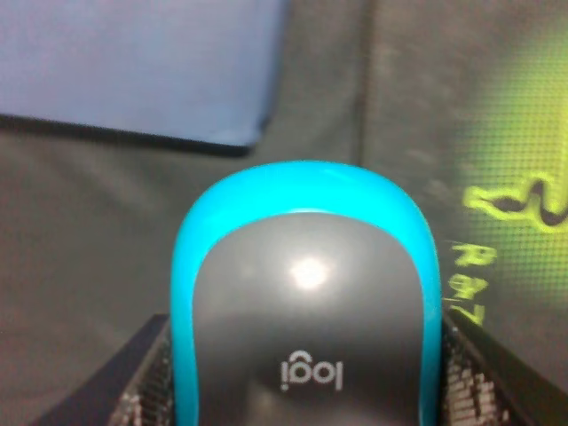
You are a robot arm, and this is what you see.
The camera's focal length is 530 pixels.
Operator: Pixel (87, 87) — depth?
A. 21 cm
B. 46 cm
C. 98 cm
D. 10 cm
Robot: A.
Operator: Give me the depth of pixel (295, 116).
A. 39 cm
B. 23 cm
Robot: B.
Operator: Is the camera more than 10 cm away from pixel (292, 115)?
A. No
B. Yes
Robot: B.
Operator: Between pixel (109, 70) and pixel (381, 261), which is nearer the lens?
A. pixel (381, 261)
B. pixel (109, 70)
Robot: A.
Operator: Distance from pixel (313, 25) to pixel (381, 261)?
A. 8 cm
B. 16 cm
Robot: B.
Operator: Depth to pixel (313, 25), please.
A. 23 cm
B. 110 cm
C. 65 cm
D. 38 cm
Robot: A.
